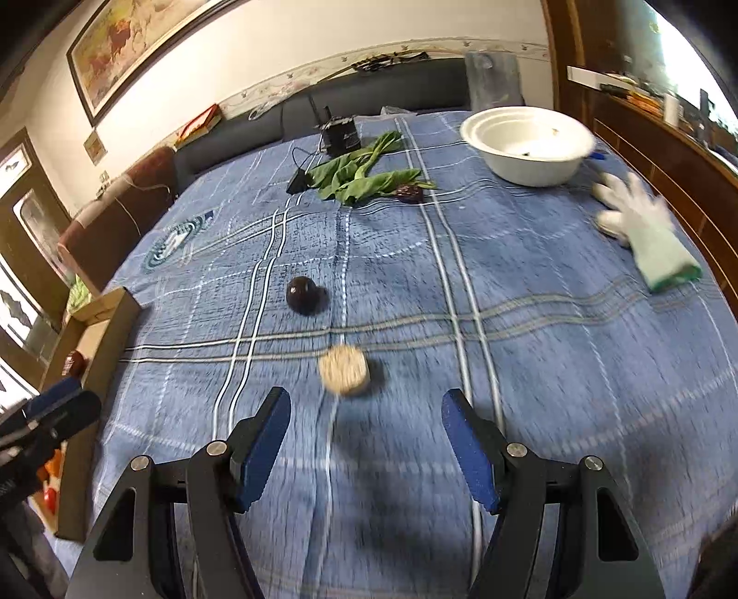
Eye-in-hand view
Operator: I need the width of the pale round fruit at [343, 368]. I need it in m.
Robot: Around 0.027 m
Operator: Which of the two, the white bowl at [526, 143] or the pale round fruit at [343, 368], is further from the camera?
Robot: The white bowl
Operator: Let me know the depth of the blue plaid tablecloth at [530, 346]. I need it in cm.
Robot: Around 13.9 cm
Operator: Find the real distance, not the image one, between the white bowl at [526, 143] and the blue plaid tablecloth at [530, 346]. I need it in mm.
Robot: Around 276 mm
